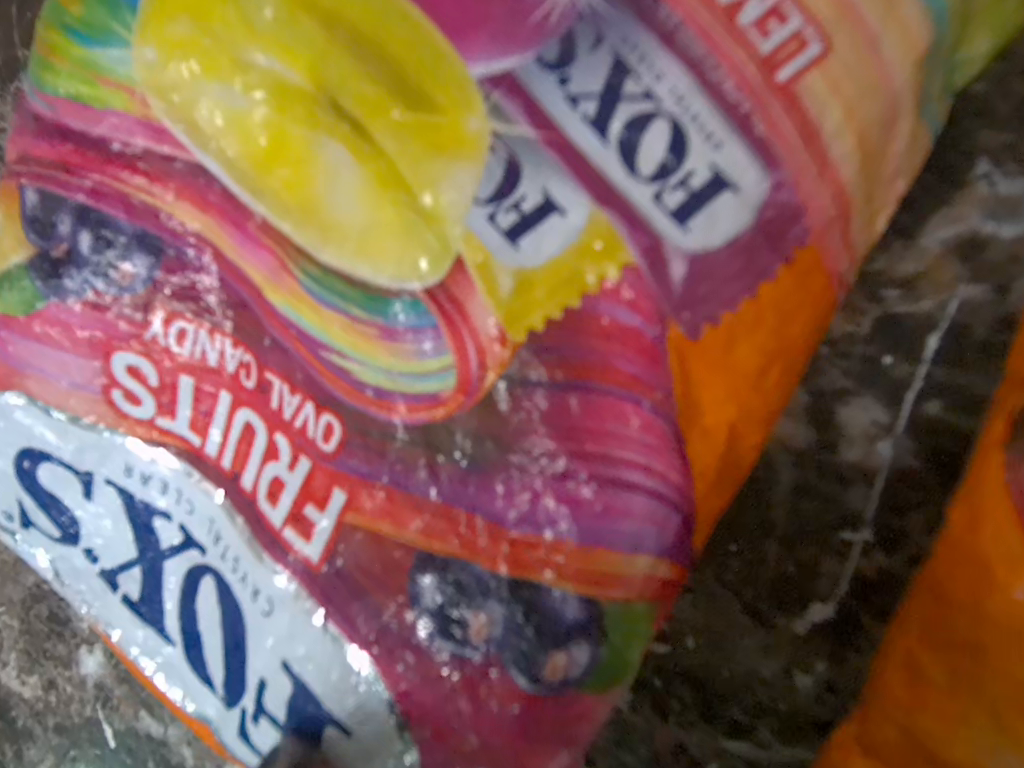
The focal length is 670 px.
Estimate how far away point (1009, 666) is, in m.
0.06
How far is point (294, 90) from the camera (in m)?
0.08
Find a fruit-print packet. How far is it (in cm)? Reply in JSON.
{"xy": [481, 108], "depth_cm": 6.9}
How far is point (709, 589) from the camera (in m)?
0.10
